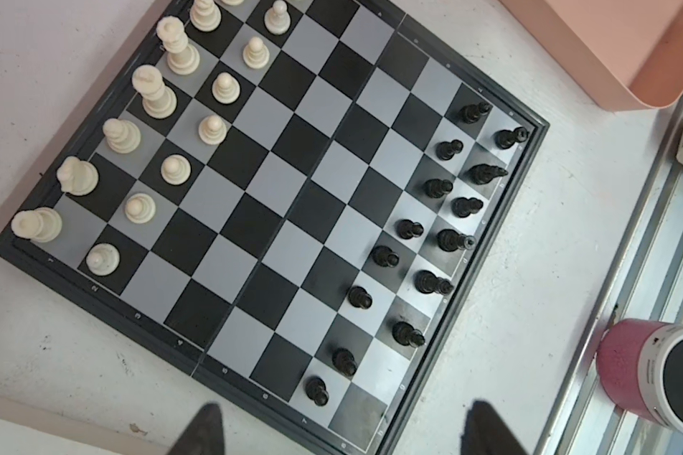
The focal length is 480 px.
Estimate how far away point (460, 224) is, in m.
0.32
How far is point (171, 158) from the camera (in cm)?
27.2
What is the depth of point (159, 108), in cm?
27.4
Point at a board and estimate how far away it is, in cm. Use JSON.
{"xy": [233, 278], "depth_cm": 28.0}
